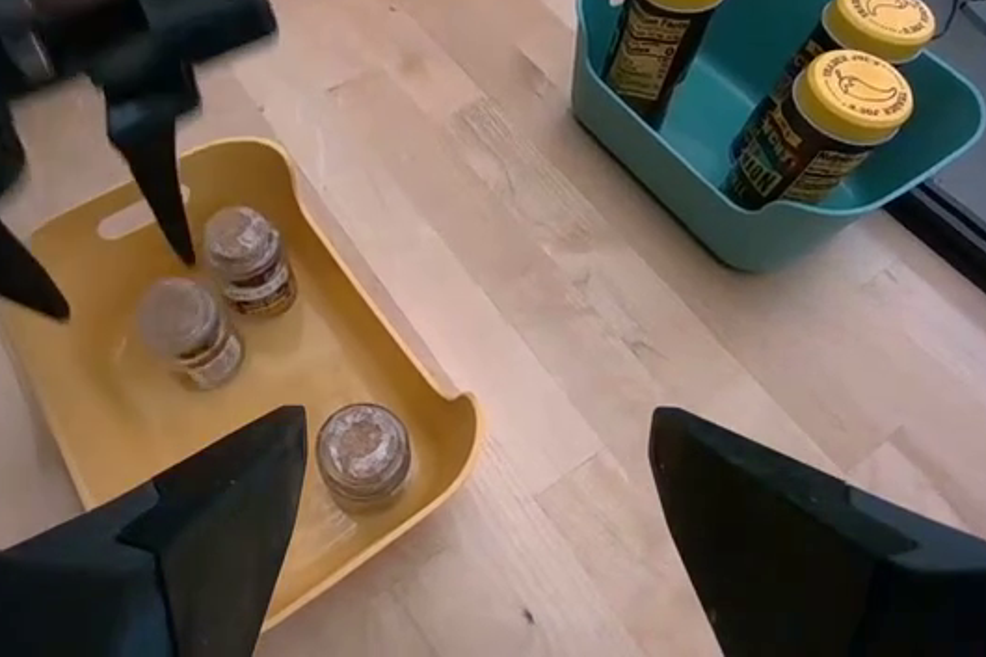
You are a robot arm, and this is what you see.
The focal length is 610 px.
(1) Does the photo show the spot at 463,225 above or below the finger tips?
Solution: above
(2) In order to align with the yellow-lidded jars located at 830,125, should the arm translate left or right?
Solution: right
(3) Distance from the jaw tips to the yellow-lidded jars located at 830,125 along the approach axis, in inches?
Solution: 7.6
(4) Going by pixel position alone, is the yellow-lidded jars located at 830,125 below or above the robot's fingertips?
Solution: above
